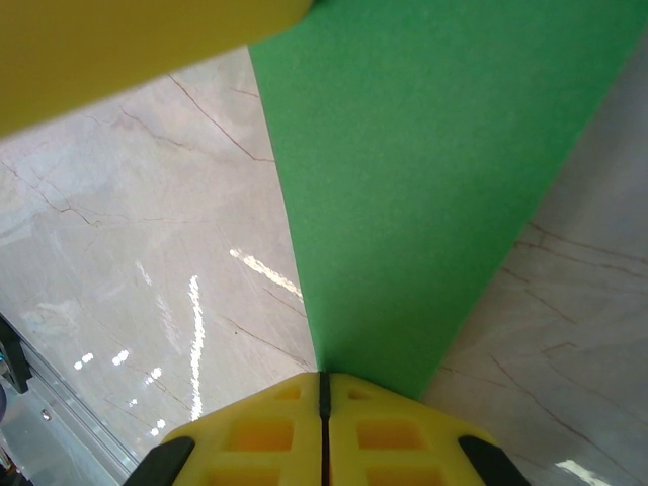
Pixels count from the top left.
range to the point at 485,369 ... 0.069 m.
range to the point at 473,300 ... 0.065 m.
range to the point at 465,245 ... 0.061 m.
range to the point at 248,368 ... 0.114 m.
